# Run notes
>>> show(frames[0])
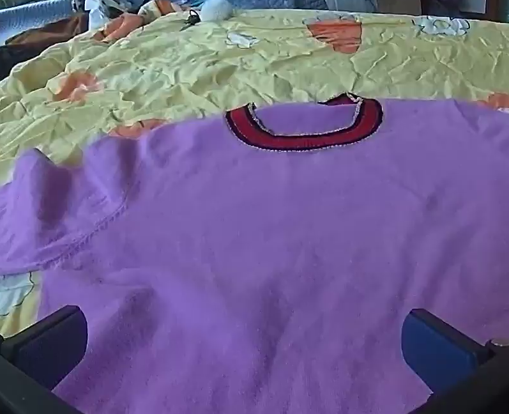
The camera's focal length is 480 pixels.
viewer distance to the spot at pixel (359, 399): 0.256 metres
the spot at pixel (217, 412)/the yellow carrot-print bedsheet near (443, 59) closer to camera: The spot at pixel (217, 412)
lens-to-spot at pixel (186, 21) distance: 0.870 metres
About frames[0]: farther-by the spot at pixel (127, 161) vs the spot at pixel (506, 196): 0.096 metres
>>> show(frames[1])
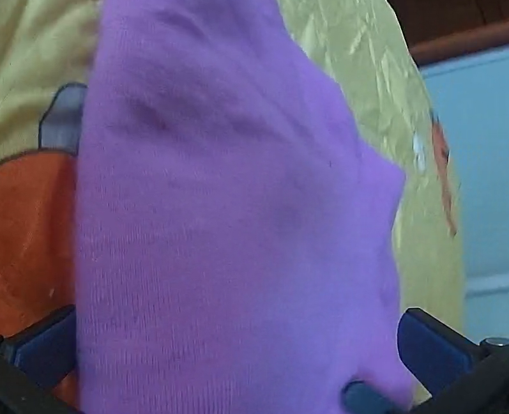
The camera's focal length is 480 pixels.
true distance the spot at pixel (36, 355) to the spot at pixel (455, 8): 2.420 metres
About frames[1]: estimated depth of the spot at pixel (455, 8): 2.042 metres
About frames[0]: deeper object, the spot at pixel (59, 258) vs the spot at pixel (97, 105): The spot at pixel (97, 105)
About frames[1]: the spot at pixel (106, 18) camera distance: 0.150 metres
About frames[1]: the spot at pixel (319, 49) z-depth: 0.356 metres
